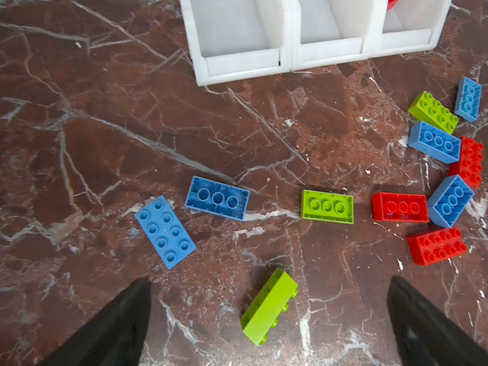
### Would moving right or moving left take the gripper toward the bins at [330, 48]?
right

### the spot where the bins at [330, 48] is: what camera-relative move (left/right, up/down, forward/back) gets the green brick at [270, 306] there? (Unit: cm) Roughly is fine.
right: 8, up: 27, forward: 8

